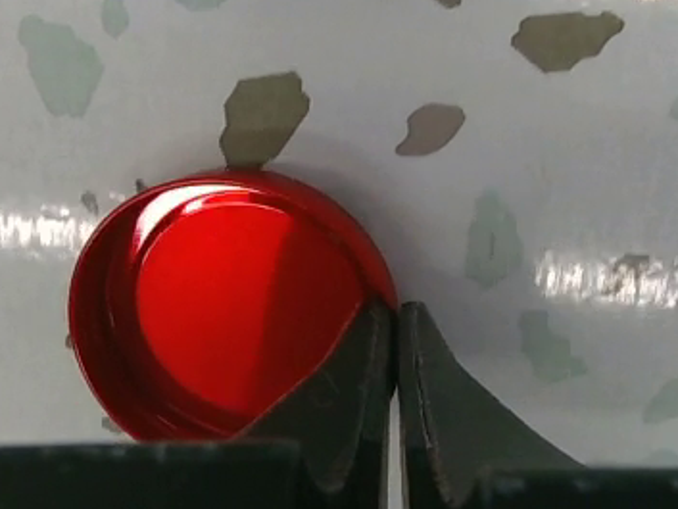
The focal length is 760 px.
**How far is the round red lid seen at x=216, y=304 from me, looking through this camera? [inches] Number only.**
6.2

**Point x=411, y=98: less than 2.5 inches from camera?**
no

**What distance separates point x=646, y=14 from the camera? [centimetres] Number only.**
12.8

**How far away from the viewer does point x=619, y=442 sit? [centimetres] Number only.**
15.9

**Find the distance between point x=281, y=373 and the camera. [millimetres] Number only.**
161

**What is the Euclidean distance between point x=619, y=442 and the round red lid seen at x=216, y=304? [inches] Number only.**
3.6

